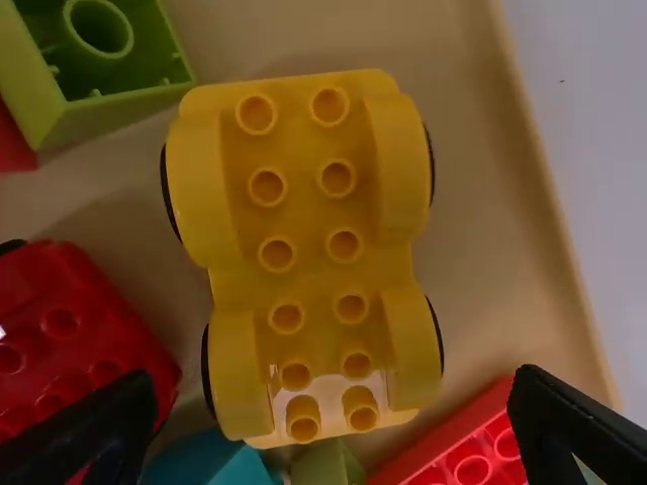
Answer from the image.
How far from the camera would you say the point at (31, 54) is? No need to be exact.
About 8 centimeters

How far off is the point at (194, 199) from the long red brick seen at (460, 450)? No need to be exact.
About 12 centimeters

Depth estimate for the green block seen at (102, 70), please. No need to be exact.
About 9 centimeters

What's the depth of the long red brick seen at (460, 450) in this frame? No need to be exact.
About 13 centimeters

Am I right that the chunky red block seen at (77, 345) is closer to the camera than the point at (194, 199), or not? Reply YES or NO.
NO

please estimate depth for the point at (526, 37)
No need to be exact.
About 12 centimeters

Give the 3D distance separating the point at (145, 132) and the chunky red block seen at (77, 345). No need to be exact.
About 6 centimeters

